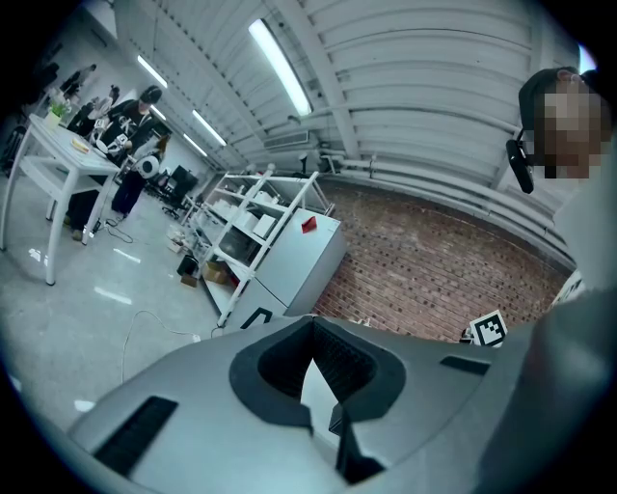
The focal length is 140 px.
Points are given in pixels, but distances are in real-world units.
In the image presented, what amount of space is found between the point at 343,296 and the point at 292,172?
265.2 cm

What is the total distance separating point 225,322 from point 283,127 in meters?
3.212

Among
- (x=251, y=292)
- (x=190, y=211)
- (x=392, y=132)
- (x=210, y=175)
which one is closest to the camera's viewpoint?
(x=251, y=292)

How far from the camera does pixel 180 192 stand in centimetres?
350.7

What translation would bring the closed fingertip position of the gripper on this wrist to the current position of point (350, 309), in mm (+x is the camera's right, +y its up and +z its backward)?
(417, -631, -1348)

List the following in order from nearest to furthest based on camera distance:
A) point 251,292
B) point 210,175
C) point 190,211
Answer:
point 251,292 < point 190,211 < point 210,175

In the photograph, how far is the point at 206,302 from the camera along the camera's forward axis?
1.507m

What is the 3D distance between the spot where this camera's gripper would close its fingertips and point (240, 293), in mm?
1500

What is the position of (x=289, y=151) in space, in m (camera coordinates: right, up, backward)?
(-0.384, 1.713, -2.389)

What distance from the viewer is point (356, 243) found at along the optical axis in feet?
5.783

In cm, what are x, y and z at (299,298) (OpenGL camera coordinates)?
(-9.8, -45.9, -120.9)

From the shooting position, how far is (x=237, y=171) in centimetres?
424.0

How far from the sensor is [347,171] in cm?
198.9

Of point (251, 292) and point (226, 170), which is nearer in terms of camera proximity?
point (251, 292)

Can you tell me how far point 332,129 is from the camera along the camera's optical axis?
1.881 metres

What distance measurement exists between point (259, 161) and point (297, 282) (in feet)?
13.369

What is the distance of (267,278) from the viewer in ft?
4.258

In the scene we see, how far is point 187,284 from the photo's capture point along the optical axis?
151.7 cm

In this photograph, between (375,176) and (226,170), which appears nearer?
(375,176)

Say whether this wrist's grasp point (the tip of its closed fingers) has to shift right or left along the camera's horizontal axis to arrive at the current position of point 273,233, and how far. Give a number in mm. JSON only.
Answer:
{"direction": "left", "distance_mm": 384}

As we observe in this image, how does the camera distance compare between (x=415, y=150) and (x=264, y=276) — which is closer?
(x=264, y=276)

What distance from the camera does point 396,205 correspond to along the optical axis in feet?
5.733

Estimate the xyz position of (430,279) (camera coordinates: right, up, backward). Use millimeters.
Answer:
(1242, -353, -1245)

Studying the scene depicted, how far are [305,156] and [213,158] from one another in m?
3.888

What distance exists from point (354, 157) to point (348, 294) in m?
1.954

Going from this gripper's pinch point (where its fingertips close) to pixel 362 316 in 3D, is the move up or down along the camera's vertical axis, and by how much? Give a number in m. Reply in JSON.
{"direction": "down", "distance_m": 0.690}

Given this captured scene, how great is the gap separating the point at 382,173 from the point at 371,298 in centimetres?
158.6
